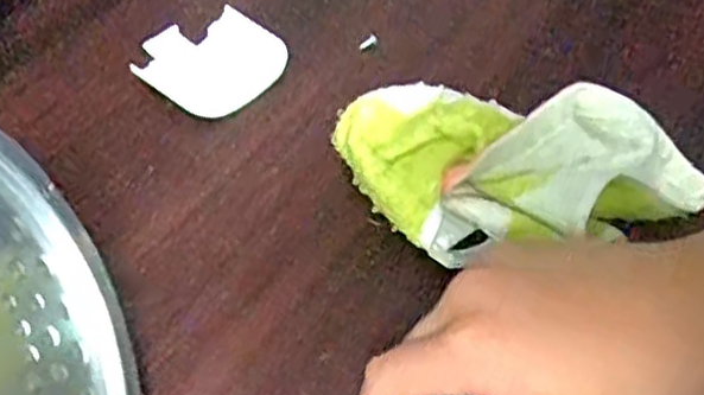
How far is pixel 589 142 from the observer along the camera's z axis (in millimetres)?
427

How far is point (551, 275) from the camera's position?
10.52 inches

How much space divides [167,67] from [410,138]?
0.177m

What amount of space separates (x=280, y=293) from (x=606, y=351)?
0.592ft

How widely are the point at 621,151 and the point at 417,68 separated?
6.05 inches

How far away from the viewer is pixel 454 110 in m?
0.406

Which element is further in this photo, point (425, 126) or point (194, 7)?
point (194, 7)

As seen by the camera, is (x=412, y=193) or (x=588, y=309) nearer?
(x=588, y=309)

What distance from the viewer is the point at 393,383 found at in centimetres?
28.2

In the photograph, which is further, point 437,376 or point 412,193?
point 412,193

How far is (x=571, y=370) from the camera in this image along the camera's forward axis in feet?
0.838

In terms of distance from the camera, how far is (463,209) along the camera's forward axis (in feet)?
1.326

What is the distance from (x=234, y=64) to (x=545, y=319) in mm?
309

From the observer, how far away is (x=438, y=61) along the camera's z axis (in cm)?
50.9

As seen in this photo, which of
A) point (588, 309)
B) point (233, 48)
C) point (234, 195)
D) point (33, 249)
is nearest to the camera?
point (588, 309)

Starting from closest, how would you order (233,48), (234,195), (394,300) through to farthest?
1. (394,300)
2. (234,195)
3. (233,48)

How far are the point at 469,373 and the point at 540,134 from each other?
7.17 inches

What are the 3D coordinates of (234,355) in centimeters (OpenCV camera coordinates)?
(-5.1, 6.9, 37.1)

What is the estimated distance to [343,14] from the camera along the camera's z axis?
20.98 inches

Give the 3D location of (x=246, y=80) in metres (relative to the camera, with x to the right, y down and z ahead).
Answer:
(-0.061, -0.069, 0.497)

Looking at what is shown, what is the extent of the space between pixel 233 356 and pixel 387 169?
4.43 inches

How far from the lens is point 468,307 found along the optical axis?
0.882 feet

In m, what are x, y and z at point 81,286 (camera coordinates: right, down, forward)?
(-0.106, 0.035, 0.336)
